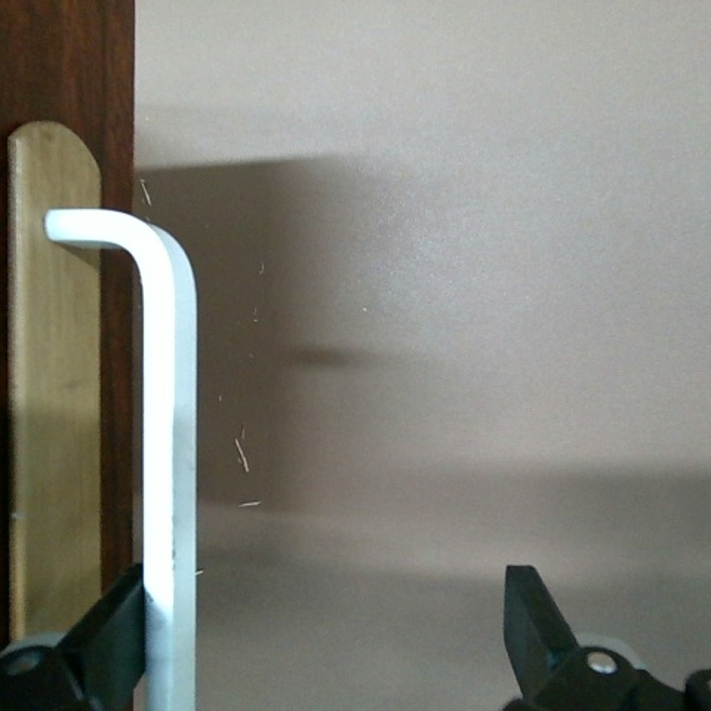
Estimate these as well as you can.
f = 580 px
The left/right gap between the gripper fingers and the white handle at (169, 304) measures 1.3 in to the left.
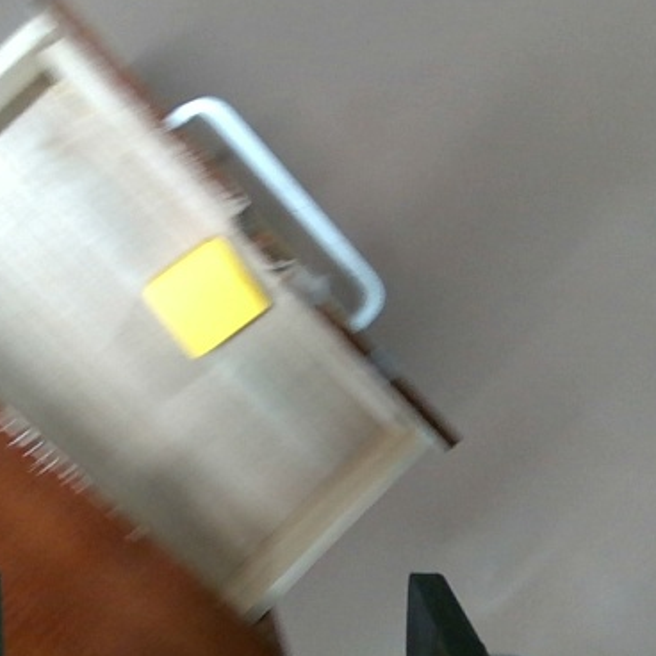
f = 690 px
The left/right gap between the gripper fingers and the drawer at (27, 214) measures 4.7 in to the left.
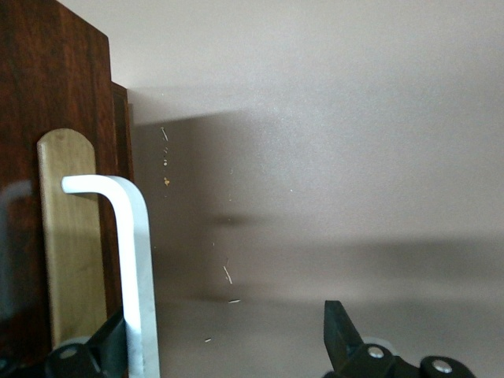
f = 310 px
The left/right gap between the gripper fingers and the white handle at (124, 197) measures 1.7 in to the left.
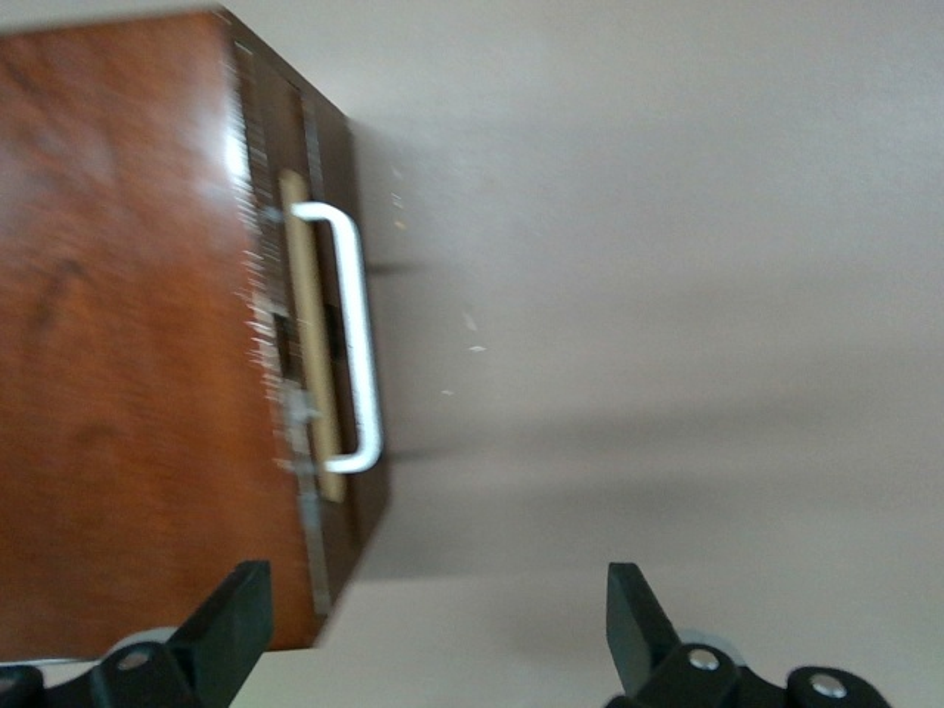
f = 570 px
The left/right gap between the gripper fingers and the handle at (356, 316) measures 2.5 in to the left.
